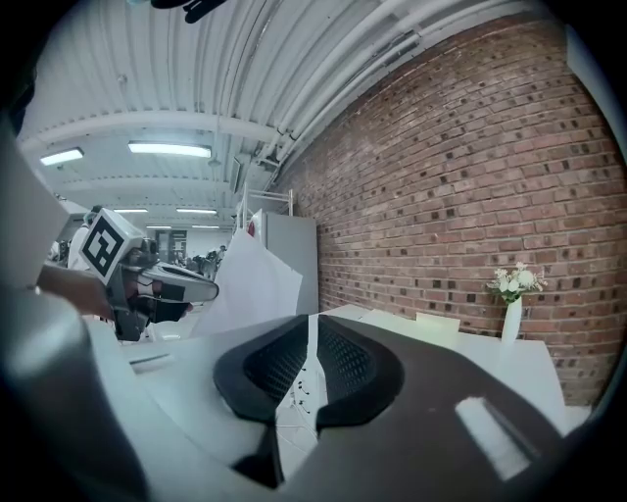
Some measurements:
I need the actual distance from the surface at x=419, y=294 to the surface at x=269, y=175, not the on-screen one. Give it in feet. My estimate is 8.6 feet.
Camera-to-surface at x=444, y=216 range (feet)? 1.9 feet or so.
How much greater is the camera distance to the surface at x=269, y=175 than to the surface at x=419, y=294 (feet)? 5.6 feet more distance.
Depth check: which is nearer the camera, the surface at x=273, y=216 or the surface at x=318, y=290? The surface at x=273, y=216.
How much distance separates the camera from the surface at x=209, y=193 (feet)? That's 10.5 feet.
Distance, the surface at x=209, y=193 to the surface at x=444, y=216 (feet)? Just about 14.3 feet.
